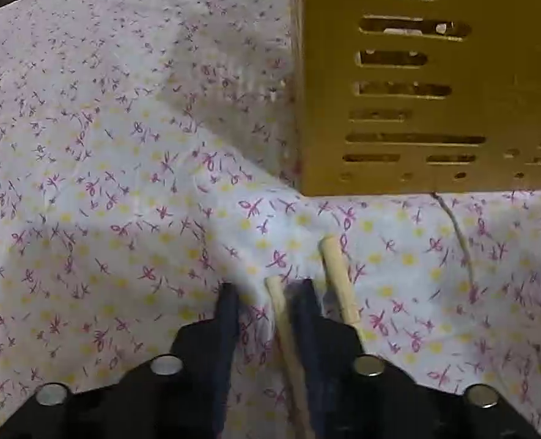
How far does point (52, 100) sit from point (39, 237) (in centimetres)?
8.7

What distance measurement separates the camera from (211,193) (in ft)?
0.471

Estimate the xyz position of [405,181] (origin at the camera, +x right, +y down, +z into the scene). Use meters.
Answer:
(0.050, -0.014, 0.134)

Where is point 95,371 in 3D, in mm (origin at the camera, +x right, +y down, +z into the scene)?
(-61, 54, 114)

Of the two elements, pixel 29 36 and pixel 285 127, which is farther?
pixel 29 36

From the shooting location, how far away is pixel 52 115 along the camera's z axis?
0.173 metres

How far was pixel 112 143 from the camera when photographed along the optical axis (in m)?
0.159

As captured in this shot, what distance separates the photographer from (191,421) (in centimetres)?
6.8

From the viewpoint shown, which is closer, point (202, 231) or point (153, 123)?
point (202, 231)

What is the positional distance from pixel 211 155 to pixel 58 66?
13.4 centimetres

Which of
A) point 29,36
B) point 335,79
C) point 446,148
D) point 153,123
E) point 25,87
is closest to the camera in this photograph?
point 335,79

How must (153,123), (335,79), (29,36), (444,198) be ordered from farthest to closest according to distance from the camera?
(29,36), (153,123), (444,198), (335,79)

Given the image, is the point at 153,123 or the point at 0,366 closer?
the point at 0,366

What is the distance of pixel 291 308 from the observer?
0.385 ft

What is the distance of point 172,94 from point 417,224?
4.93 inches

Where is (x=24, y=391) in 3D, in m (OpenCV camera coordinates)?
(-0.092, 0.066, 0.109)

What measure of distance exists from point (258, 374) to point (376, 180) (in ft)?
0.259

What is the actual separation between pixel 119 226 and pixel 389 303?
10.4 cm

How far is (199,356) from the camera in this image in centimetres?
8.4

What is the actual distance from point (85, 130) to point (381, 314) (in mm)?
153

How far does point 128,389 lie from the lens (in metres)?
0.069

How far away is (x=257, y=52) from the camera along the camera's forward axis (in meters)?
0.183

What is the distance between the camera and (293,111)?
16.2 centimetres
